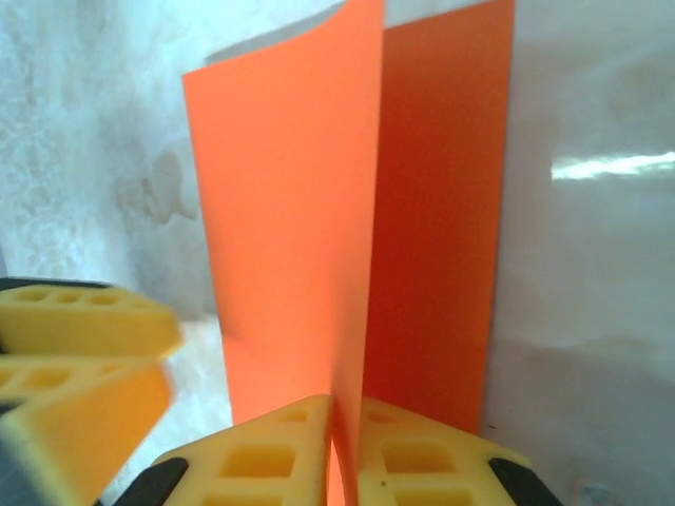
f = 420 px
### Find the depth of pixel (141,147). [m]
0.169

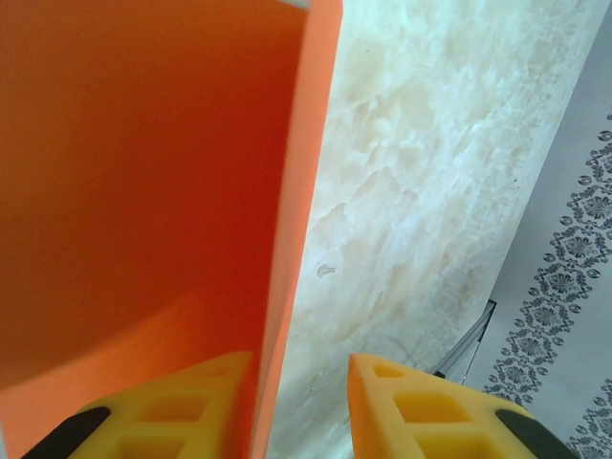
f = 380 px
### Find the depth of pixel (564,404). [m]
0.595

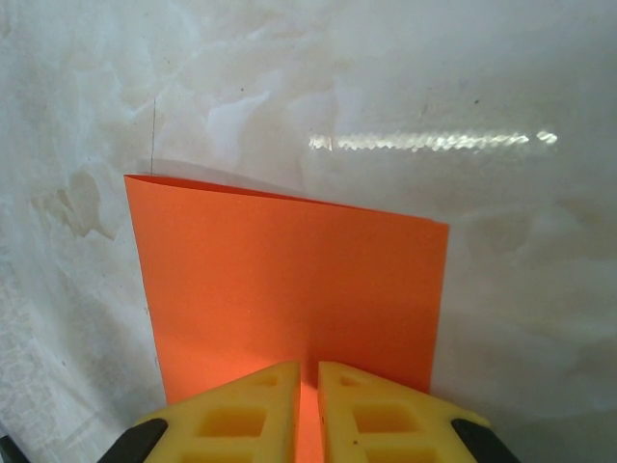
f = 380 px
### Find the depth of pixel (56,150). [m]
0.153

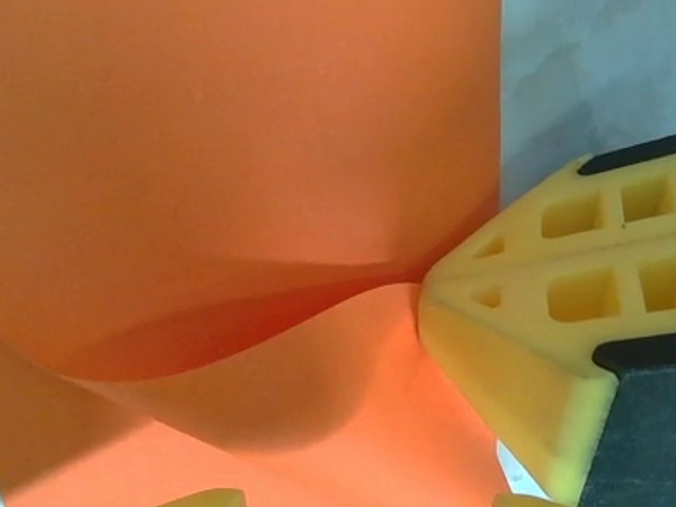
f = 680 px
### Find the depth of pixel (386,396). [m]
0.126

